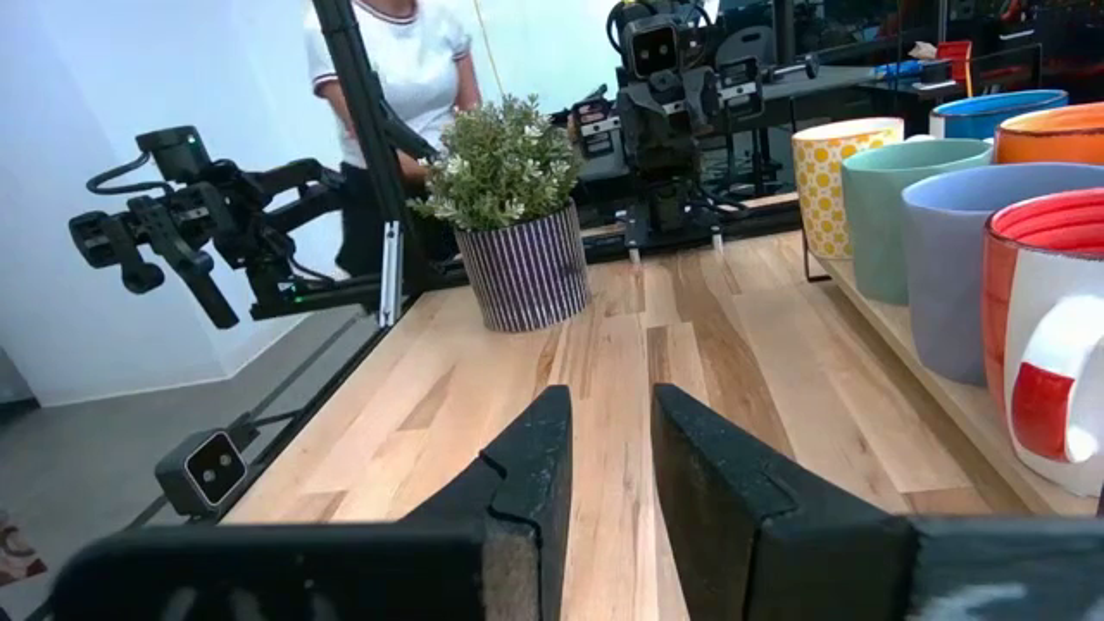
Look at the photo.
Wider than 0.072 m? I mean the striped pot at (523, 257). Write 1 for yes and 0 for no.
1
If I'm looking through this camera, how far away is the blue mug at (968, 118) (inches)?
approximately 16.9 in
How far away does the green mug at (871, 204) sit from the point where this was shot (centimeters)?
approximately 36.9 cm
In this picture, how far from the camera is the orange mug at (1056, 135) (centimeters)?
approximately 31.6 cm
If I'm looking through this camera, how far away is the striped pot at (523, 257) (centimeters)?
approximately 56.7 cm
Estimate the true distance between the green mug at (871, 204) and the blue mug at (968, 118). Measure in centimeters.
approximately 14.8 cm
